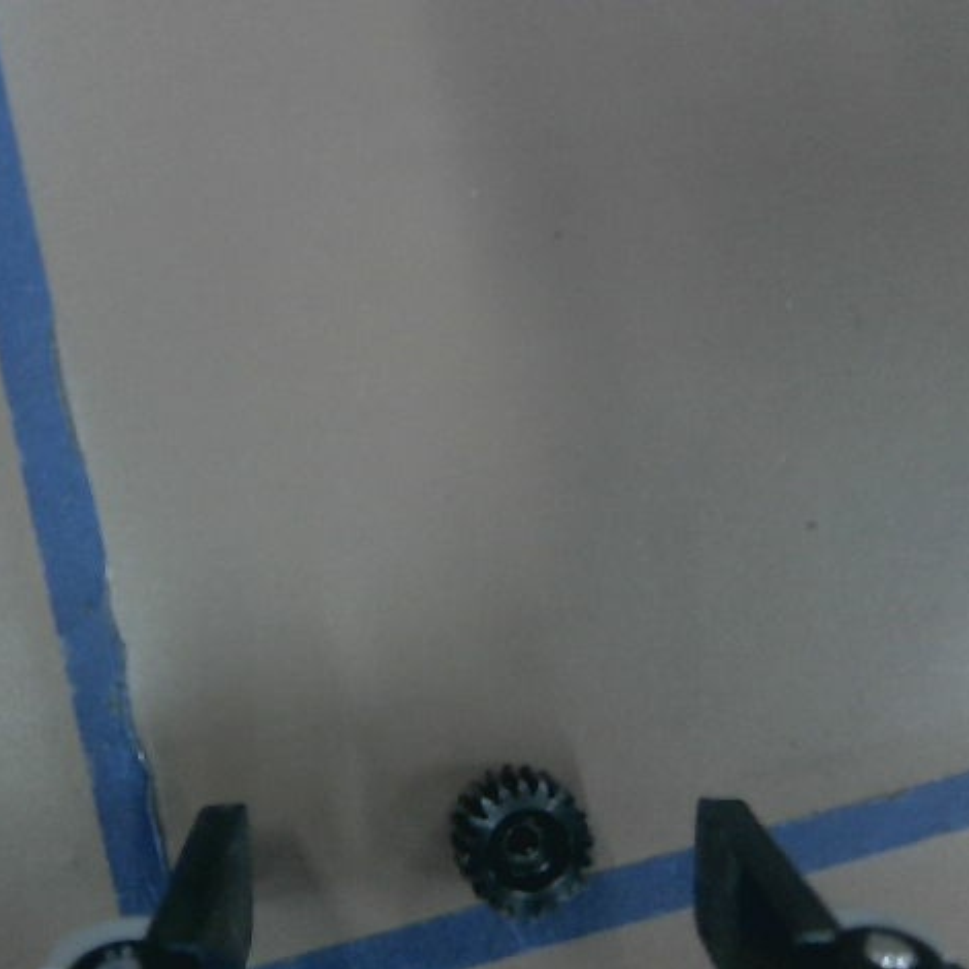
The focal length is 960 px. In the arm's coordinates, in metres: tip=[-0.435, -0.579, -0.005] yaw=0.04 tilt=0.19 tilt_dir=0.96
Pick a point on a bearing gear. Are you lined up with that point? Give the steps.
Bearing gear: pixel (520, 836)
Where the gripper would land: (469, 841)
Gap right in the image ≈ 0.008 m
Gap up in the image ≈ 0.002 m
Image right, in the arm's axes = (cos(yaw), sin(yaw)) = (cos(0.04), sin(0.04)) = (0.999, 0.040)
Image up, in the arm's axes = (-sin(yaw), cos(yaw)) = (-0.040, 0.999)
Move = gap right × image right + gap up × image up = 0.008 × (0.999, 0.040) + 0.002 × (-0.040, 0.999) = (0.008, 0.002) m
New position = tip + move = (-0.435, -0.579) + (0.008, 0.002) = (-0.427, -0.577) m
Length of the move = √(0.008² + 0.002²) = 0.008 m
Lined up (within 0.02 m)? 0.008 < 0.02, so yes
